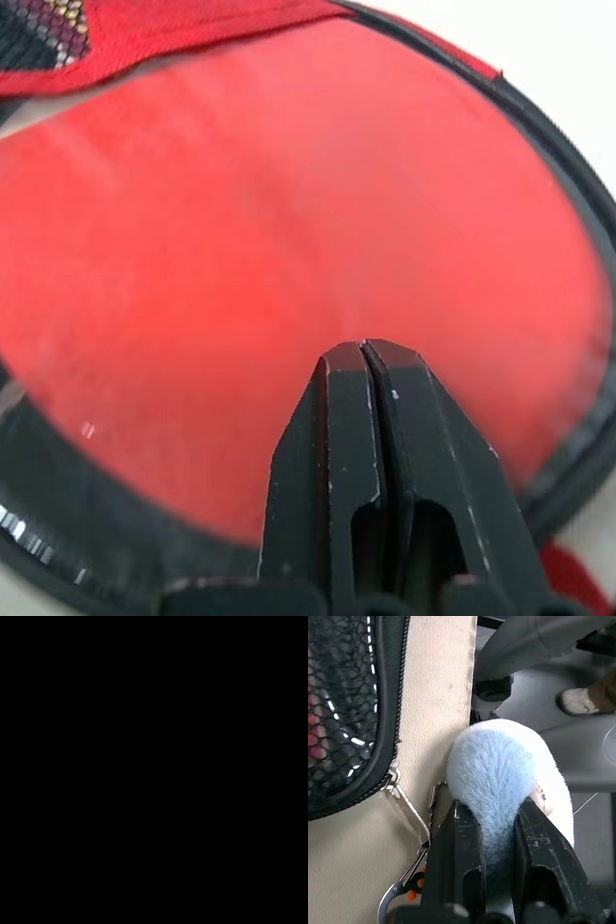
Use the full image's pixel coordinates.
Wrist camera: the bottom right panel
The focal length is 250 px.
[INFO] real distance point (423, 681) to point (395, 879): 8.3 centimeters
[INFO] farther of point (410, 770) and point (578, 887): point (410, 770)
[INFO] depth at point (395, 879): 9.5 centimeters
[INFO] distance from camera to point (552, 768): 9.5 centimeters
[INFO] point (421, 707) range from camera: 10.9 centimeters
[INFO] point (552, 768)–point (410, 770) distance: 5.5 centimeters
